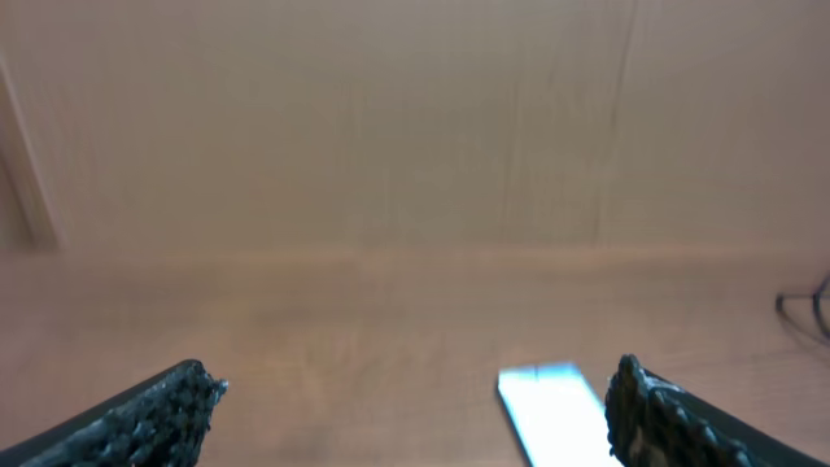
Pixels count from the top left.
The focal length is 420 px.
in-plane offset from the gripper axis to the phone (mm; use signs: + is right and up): +107, -193
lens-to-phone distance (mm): 336
